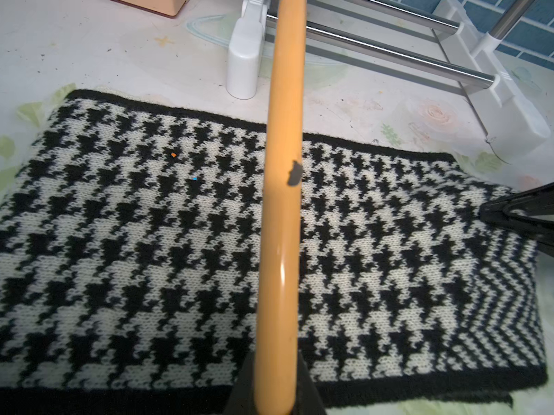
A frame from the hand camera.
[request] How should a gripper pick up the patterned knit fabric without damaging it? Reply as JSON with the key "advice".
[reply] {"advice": "Pinch a fold or edge gently, lift slowly, and avoid snagging or pulling the knit threads."}
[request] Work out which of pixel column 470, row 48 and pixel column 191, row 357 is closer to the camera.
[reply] Pixel column 191, row 357
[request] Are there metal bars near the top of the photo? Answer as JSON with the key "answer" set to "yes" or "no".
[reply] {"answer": "yes"}
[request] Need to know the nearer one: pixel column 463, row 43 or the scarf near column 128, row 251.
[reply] The scarf near column 128, row 251
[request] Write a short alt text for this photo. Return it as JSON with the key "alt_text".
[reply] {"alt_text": "A black and white houndstooth knit cloth lies on a pale surface, with an orange rod crossing in front of it and a white rack with metal bars behind."}
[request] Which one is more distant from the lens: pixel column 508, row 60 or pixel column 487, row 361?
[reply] Pixel column 508, row 60
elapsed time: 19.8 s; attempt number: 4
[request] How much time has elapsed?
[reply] The elapsed time is 19.8 s.
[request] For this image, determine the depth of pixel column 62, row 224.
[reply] About 15 centimetres
